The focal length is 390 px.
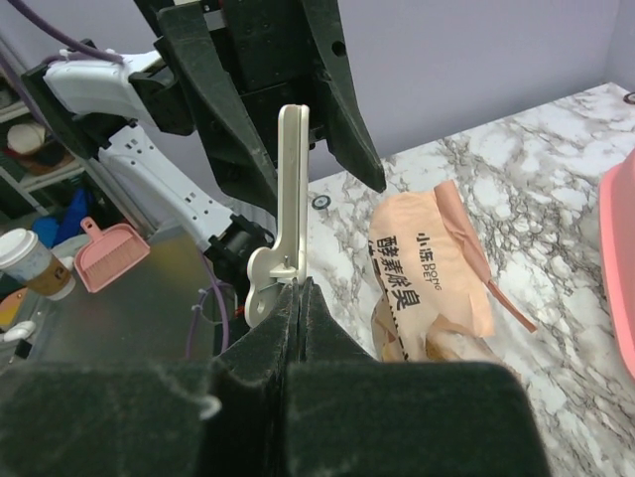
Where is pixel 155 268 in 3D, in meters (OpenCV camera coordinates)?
(-0.337, 0.058, 0.792)

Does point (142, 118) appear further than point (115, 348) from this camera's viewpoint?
No

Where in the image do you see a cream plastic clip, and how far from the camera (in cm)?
(290, 189), 15.3 cm

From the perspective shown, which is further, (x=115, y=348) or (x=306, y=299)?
(x=115, y=348)

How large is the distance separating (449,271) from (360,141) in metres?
0.240

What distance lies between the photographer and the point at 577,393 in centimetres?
43.4

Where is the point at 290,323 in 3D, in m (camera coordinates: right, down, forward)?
(-0.008, 0.022, 0.101)

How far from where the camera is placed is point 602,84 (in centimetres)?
79.2

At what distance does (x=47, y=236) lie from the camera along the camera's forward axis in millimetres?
2253

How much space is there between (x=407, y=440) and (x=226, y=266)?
0.556m

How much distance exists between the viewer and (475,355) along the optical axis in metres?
0.318

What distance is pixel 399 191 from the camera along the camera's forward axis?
74.7 centimetres

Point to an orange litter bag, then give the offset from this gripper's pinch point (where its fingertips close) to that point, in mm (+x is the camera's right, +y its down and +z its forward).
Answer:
(427, 268), offset (116, 9, 252)

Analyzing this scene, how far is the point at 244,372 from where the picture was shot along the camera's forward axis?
0.231ft

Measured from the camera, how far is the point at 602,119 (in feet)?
2.374

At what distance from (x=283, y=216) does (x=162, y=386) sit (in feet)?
0.407

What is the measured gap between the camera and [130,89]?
0.368 m

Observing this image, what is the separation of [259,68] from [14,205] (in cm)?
314.1

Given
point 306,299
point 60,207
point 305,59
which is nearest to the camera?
point 306,299
